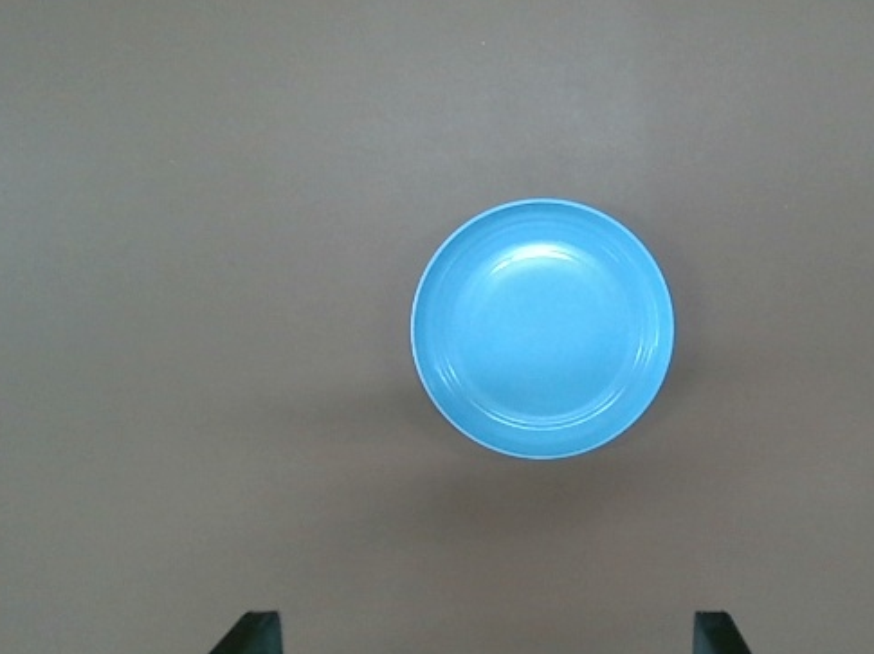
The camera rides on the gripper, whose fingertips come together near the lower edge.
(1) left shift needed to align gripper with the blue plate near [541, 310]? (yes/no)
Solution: No.
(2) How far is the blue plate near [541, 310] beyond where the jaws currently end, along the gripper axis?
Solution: Roughly 386 millimeters.
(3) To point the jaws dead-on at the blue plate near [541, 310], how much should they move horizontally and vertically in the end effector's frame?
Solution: Right 16 millimeters and up 69 millimeters.
